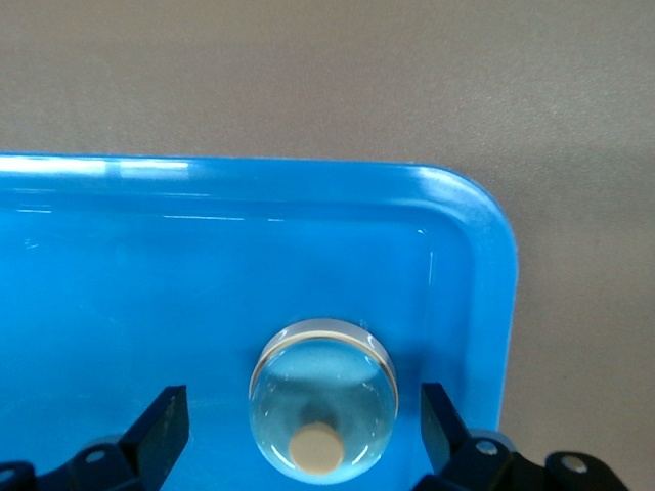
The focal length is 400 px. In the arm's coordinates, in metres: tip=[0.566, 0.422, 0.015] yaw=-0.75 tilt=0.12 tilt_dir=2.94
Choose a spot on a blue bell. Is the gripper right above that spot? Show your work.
Blue bell: pixel (324, 399)
Spot straight below the gripper: (303, 391)
Gap right in the image ~ 0.010 m
Gap up in the image ~ 0.008 m (measured parallel to the ground, though from here the point appears below the landing spot)
Image right, in the arm's axes = (cos(yaw), sin(yaw)) = (cos(-0.75), sin(-0.75)) = (0.732, -0.682)
Image up, in the arm's axes = (-sin(yaw), cos(yaw)) = (0.682, 0.732)
Move = gap right * image right + gap up * image up = 0.010 * (0.732, -0.682) + 0.008 * (0.682, 0.732) = (0.013, -0.001) m
New position = tip + move = (0.566, 0.422) + (0.013, -0.001) = (0.579, 0.421) m
Length of the move = sqrt(0.013**2 + (-0.001)**2) = 0.013 m
Lined up (within 0.02 m)? 0.013 < 0.02, so yes
